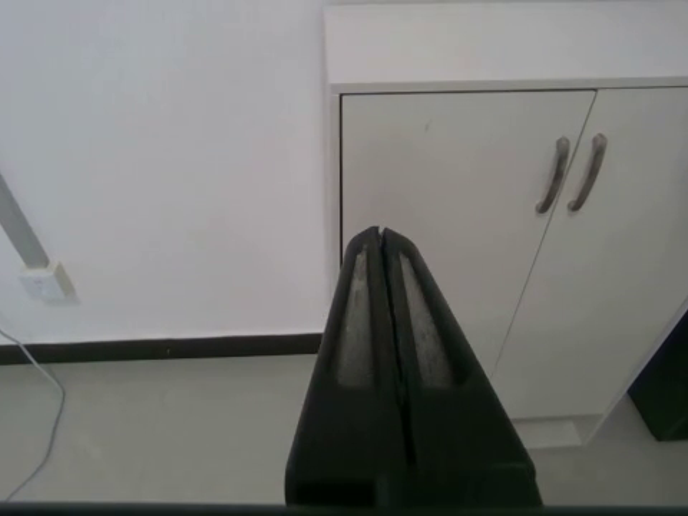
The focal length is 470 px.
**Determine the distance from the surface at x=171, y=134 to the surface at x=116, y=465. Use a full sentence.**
Between the surface at x=171, y=134 and the surface at x=116, y=465, the distance is 23 inches.

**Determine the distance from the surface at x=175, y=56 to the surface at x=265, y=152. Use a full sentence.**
Between the surface at x=175, y=56 and the surface at x=265, y=152, the distance is 7 inches.

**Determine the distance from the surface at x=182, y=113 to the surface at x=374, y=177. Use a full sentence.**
Between the surface at x=182, y=113 and the surface at x=374, y=177, the distance is 14 inches.

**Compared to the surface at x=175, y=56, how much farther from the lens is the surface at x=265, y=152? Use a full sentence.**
Seen from the camera, the surface at x=265, y=152 lies further off than the surface at x=175, y=56 by about 4 inches.

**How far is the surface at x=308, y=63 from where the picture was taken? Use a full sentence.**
The image puts the surface at x=308, y=63 at a depth of 24 inches.

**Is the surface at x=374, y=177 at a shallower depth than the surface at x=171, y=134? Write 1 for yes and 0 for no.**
1

